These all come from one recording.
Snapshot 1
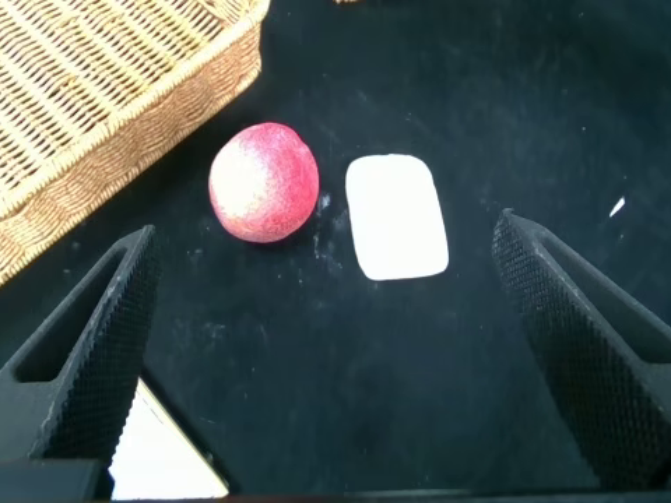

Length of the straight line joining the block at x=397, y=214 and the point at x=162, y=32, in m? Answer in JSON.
{"value_m": 0.22}

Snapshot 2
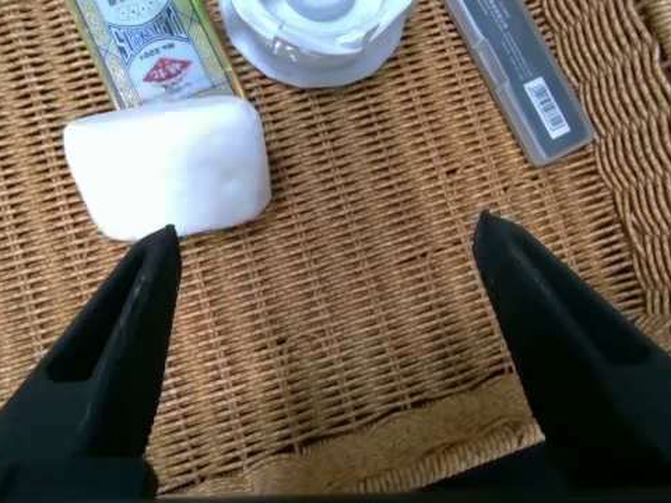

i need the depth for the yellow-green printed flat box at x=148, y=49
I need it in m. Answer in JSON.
{"value_m": 0.21}

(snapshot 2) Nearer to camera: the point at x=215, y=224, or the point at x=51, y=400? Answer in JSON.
{"value": "point at x=51, y=400"}

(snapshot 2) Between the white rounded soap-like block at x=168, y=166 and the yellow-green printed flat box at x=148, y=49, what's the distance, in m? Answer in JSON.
{"value_m": 0.08}

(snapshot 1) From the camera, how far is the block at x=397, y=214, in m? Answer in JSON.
{"value_m": 0.31}

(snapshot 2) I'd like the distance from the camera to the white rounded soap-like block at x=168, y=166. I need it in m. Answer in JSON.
{"value_m": 0.18}

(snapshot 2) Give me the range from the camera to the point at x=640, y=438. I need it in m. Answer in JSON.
{"value_m": 0.07}

